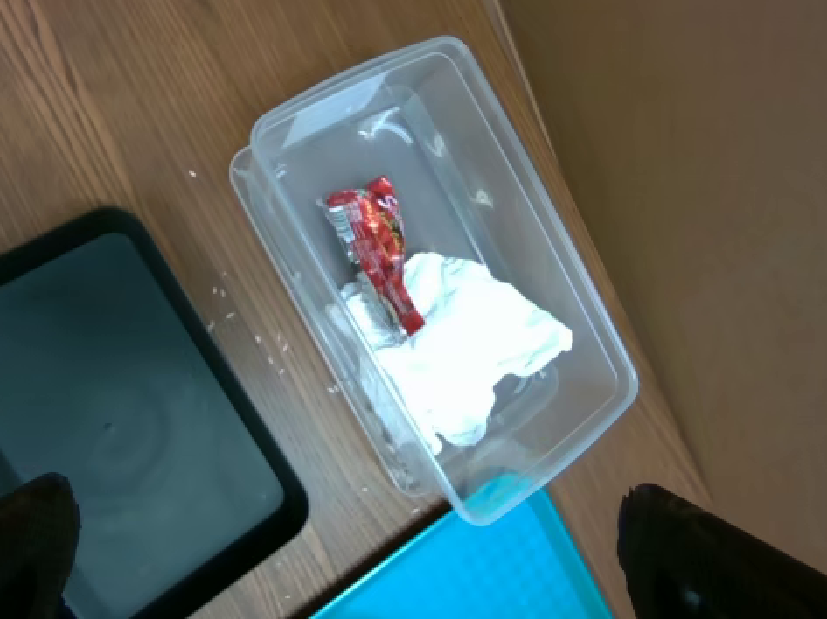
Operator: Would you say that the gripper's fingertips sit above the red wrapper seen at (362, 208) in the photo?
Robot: no
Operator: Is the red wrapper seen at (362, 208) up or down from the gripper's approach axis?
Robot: down
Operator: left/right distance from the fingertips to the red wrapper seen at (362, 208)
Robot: right 0.3 inches
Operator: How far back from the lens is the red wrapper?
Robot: 18.5 inches
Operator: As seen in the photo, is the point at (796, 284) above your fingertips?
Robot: yes
